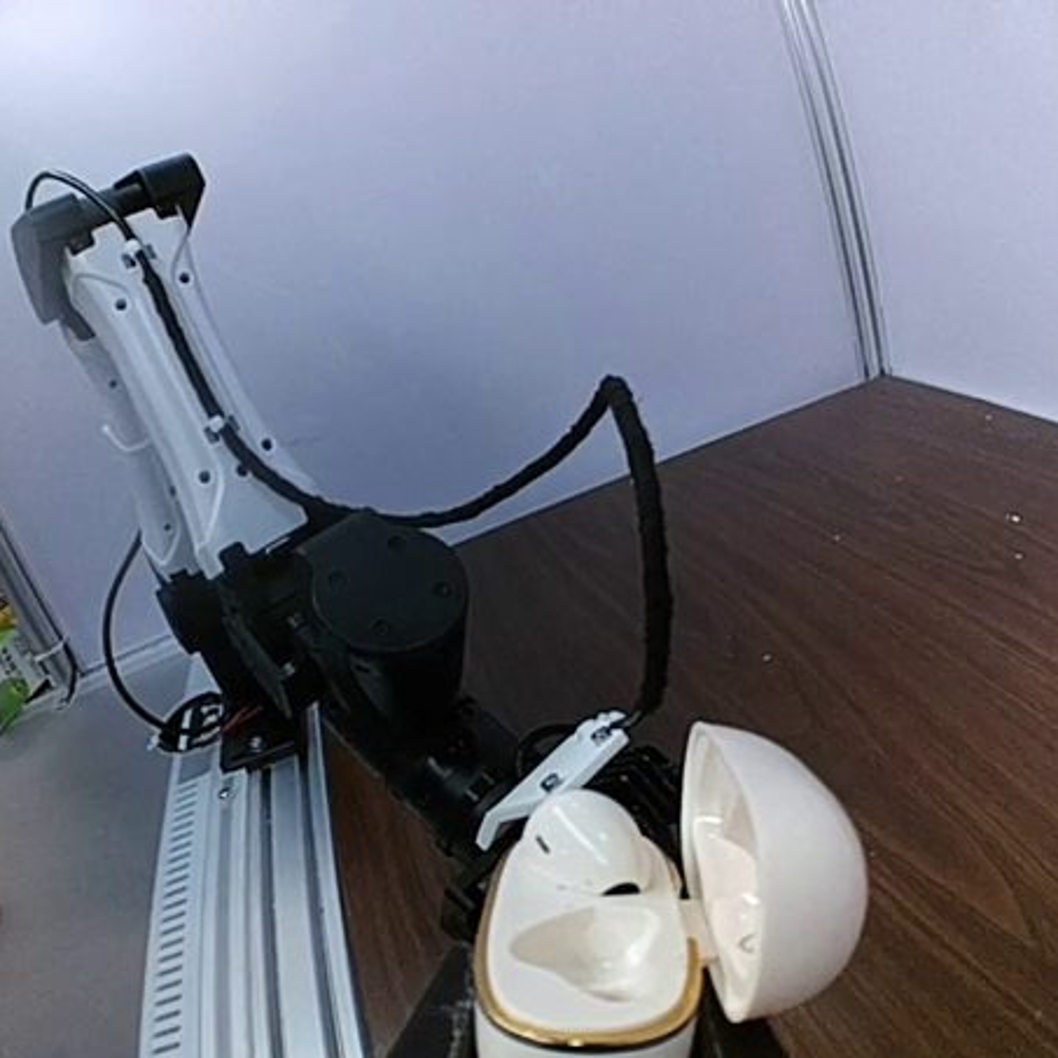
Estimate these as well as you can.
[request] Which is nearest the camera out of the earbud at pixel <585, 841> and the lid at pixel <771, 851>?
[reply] the lid
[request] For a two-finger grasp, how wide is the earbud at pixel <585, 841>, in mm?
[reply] around 15 millimeters
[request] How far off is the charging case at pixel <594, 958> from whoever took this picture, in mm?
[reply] around 75 millimeters
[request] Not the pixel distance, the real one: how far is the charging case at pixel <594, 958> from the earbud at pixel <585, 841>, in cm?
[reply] around 1.9 centimeters
